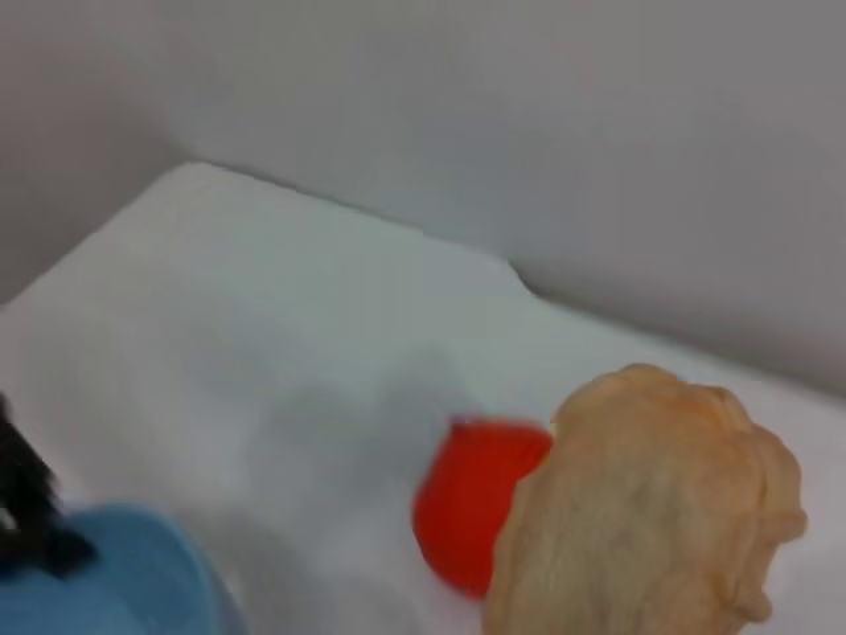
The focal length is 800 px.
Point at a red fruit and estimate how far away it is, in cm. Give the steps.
Position in the image: (463, 503)
Endpoints: (437, 574), (505, 420)
Apparent size = sqrt((505 - 437)^2 + (574 - 420)^2) = 168 px
Real size: about 7.8 cm
Depth = focal length * real size / apparent size = 800 * 7.8 / 168 = 37.1 cm
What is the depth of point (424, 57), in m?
0.468
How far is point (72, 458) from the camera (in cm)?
53.1
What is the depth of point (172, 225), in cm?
70.0
